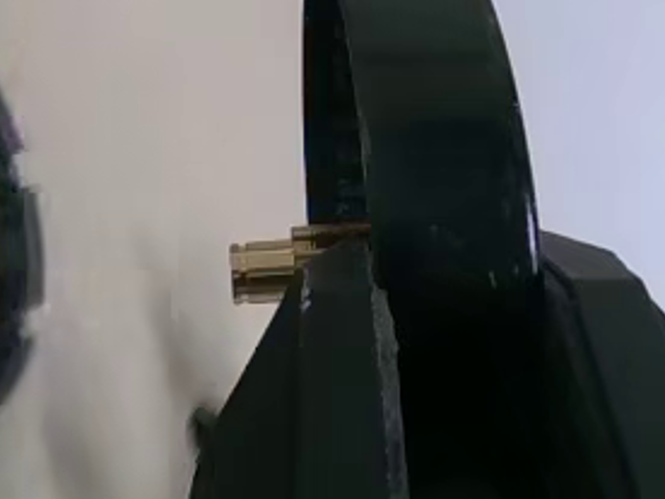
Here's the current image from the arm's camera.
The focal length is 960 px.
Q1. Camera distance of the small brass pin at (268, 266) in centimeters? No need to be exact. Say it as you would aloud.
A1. eleven centimetres

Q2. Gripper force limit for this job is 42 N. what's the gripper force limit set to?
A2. The gripper force limit is 42 N.

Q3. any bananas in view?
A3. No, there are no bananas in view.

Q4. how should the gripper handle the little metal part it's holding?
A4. Keep a light, steady grip and move slowly so the small part doesn't slip or twist.

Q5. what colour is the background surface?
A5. Pale whitish grey

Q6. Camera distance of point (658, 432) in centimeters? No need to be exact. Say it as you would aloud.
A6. seven centimetres

